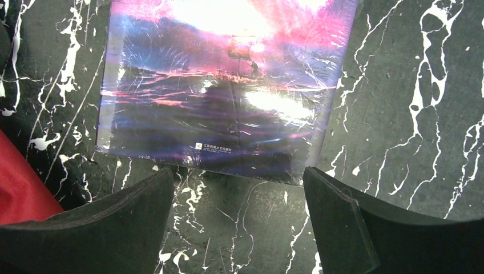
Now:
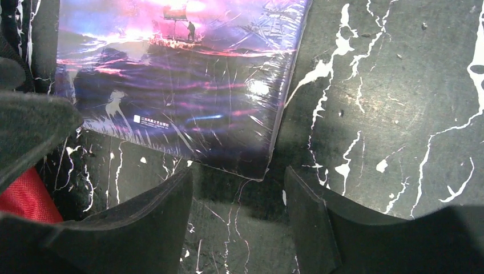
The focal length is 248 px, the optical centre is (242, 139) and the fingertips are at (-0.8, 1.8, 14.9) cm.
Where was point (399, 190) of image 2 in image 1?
[366, 187]
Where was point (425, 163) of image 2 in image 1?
[382, 168]
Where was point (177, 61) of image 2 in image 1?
[241, 94]
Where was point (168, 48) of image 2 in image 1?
[232, 83]
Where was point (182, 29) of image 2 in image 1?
[246, 67]
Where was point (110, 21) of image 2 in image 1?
[171, 56]
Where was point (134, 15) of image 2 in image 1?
[198, 52]
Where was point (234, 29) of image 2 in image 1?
[291, 69]
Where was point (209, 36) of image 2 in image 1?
[270, 73]
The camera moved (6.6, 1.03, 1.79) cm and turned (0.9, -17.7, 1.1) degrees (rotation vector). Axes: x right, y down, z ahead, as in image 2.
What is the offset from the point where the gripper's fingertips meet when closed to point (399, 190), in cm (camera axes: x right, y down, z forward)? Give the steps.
In image 1: (366, 187)
Lens distortion: small
With the camera's turn undone = (366, 187) rotated by (-0.9, 17.7, -1.1) degrees = (486, 200)
Parallax in x = 486 - 399 = 87 px
Pixels from centre = 486 - 242 = 244 px
Depth = (focal length * move right - pixels from centre * move ahead) / parallax = (248 * 6.6 - 244 * 1.79) / 87 = (1636.8 - 436.76) / 87 = 1200.04 / 87 = 13.8 cm
Right of the camera ≈ 8.9 cm
Down from the camera ≈ 2.9 cm
Offset = (right, down, depth) - fingertips = (8.9, 2.9, 13.8) - (-0.8, 1.8, 14.9) = (9.7, 1.1, -1.1) cm
Is that point where the fingertips would close? no
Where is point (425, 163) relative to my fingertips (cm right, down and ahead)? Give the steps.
In image 1: (382, 168)
Lens distortion: small
With the camera's turn undone = (382, 168) rotated by (-0.9, 17.7, -1.1) degrees = (511, 176)
Parallax in x = 511 - 425 = 86 px
Pixels from centre = 511 - 242 = 269 px
Depth = (focal length * move right - pixels from centre * move ahead) / parallax = (248 * 6.6 - 269 * 1.79) / 86 = (1636.8 - 481.51) / 86 = 1155.29 / 86 = 13.4 cm
Right of the camera = (x - centre x) * depth / focal length = (425 - 242) * 13.4 / 248 = 9.9 cm
Down from the camera = (y - centre y) * depth / focal length = (163 - 139) * 13.4 / 248 = 1.3 cm
Offset = (right, down, depth) - fingertips = (9.9, 1.3, 13.4) - (-0.8, 1.8, 14.9) = (10.7, -0.5, -1.5) cm
Is that point where the fingertips would close? no
